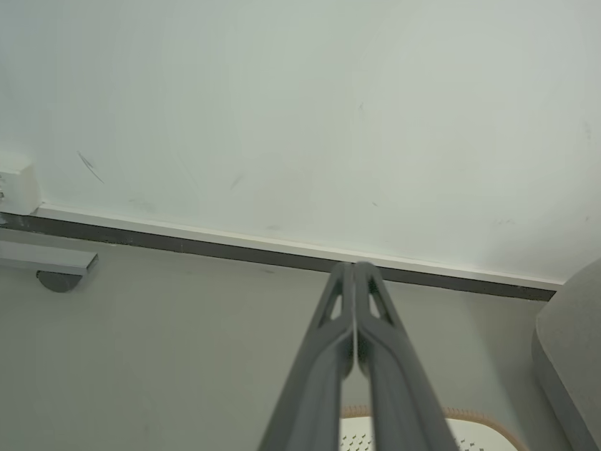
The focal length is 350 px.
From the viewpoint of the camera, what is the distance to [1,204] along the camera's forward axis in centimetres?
69.3

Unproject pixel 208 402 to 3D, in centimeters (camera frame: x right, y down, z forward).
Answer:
(-14.0, 27.3, 53.8)

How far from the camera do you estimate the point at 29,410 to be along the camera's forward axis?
50.0 centimetres

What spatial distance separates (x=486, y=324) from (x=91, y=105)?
35.35 inches

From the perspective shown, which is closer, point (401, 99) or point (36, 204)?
point (401, 99)

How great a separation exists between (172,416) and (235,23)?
59.1 centimetres

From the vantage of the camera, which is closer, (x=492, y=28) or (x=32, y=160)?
(x=492, y=28)

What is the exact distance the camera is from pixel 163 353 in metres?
0.598

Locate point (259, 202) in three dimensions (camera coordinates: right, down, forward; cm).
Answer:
(-8.0, -4.6, 72.4)

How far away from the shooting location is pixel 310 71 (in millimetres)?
582

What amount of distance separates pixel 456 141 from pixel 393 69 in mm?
178

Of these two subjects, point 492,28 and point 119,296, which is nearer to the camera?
point 492,28

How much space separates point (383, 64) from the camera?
56.5cm

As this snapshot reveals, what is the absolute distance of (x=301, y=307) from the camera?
0.721 meters

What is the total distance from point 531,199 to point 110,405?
84.5cm

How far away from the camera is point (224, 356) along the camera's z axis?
60.6 centimetres

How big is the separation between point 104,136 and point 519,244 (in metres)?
0.881

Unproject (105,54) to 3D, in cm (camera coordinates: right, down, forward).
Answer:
(-30.3, -26.7, 59.0)

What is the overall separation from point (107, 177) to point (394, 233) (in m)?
0.584

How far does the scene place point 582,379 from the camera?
47.3cm

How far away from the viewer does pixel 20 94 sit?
63.3 centimetres
